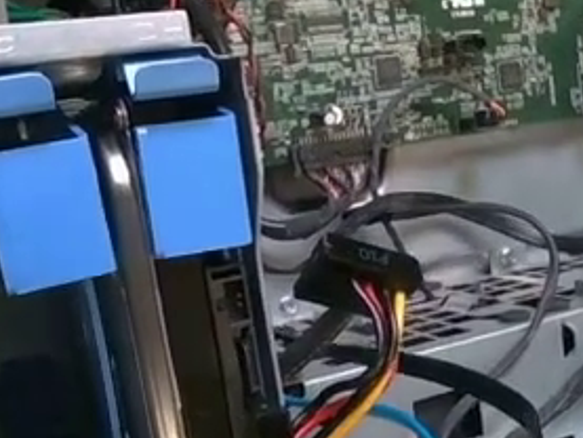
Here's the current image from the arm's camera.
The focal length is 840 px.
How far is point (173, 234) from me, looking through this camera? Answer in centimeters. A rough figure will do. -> Its depth is about 17 centimeters.
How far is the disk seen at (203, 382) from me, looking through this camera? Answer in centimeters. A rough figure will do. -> Its depth is about 17 centimeters.
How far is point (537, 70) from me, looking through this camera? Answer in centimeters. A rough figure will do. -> Its depth is about 36 centimeters.
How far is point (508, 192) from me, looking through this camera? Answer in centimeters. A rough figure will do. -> Its depth is about 37 centimeters.
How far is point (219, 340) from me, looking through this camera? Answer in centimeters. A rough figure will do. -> Its depth is about 17 centimeters.
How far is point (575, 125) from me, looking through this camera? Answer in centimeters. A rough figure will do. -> Its depth is about 38 centimeters.
